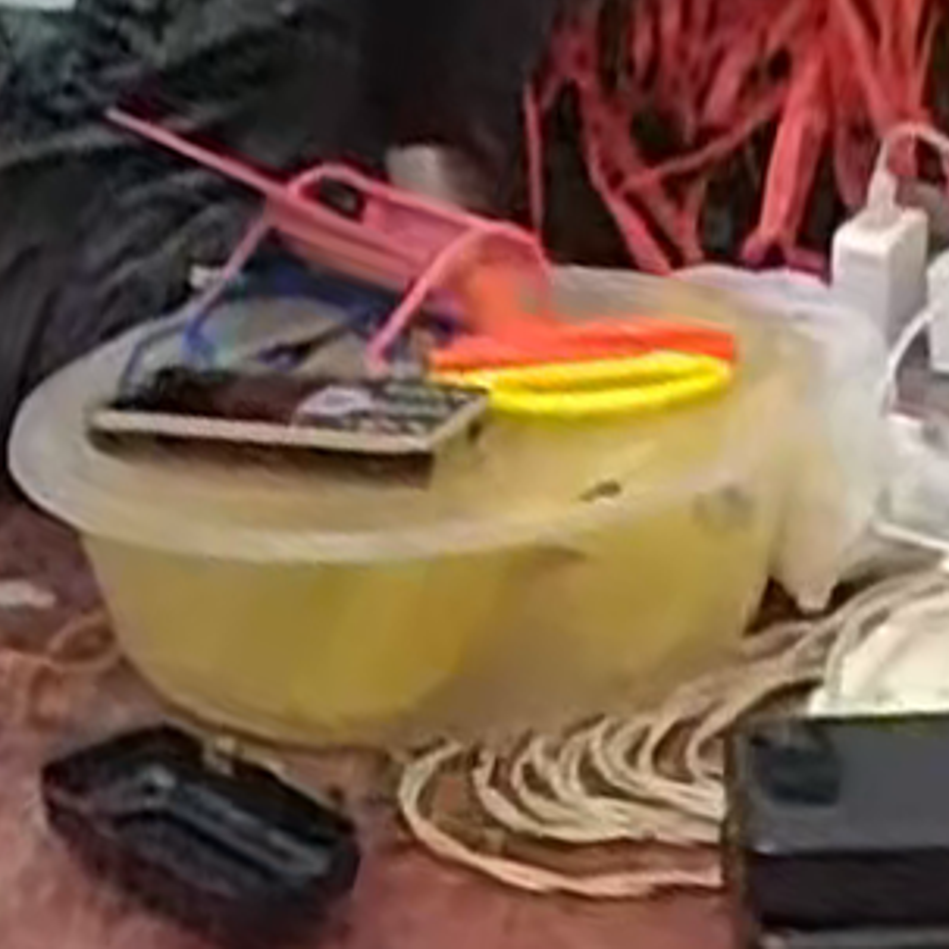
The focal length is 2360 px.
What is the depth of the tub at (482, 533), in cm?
86.9
